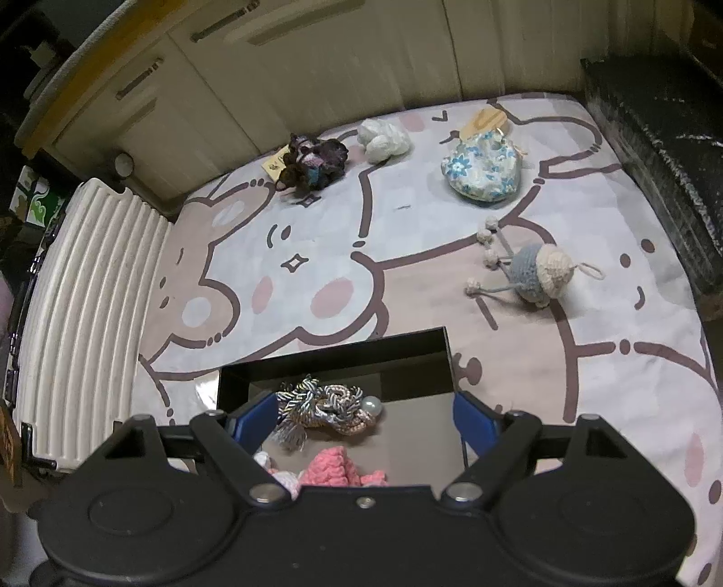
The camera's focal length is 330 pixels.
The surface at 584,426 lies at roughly 0.07m from the camera.
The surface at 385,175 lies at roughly 0.41m from the camera.
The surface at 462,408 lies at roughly 0.11m from the camera.
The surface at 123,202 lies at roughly 0.45m from the camera.
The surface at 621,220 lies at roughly 0.28m from the camera.
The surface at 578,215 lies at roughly 0.30m from the camera.
